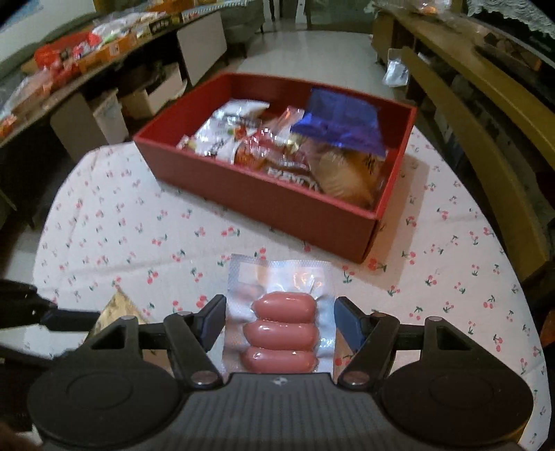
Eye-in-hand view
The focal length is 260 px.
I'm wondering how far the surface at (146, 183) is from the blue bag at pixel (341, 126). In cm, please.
about 25.9 cm
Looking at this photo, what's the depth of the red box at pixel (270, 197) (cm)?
about 21.0 cm
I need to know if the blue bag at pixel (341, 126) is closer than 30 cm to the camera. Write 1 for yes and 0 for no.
1
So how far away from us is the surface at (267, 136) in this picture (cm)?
about 24.8 cm
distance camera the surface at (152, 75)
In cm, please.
about 73.5 cm
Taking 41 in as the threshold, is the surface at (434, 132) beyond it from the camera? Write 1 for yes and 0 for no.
0
